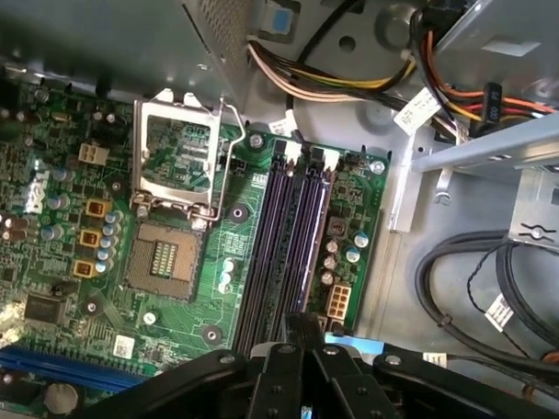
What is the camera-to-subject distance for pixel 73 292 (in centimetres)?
21.7

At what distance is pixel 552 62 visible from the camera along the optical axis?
16.0 centimetres

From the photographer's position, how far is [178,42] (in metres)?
0.125

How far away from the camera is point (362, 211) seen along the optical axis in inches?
8.40

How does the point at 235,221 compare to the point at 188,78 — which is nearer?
the point at 188,78

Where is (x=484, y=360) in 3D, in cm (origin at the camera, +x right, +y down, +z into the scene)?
(11.3, 8.4, 20.0)

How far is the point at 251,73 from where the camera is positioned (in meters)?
0.222

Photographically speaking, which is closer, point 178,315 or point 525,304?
point 525,304

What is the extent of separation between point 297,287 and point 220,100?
0.365 ft

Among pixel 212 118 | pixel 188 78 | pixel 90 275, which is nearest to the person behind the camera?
pixel 188 78

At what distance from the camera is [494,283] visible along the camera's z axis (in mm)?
227

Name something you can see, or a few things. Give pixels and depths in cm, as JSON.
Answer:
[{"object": "motherboard", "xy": [92, 107], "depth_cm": 21.4}, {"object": "ram", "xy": [304, 235], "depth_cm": 20.8}]

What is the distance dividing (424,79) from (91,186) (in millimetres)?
192

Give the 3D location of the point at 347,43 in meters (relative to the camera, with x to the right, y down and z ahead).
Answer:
(0.042, -0.101, 0.221)

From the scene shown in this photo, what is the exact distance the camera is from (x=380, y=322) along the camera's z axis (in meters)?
0.230

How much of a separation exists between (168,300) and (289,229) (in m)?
0.085

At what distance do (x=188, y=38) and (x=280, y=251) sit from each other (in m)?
0.126

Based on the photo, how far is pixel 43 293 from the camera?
0.715 ft
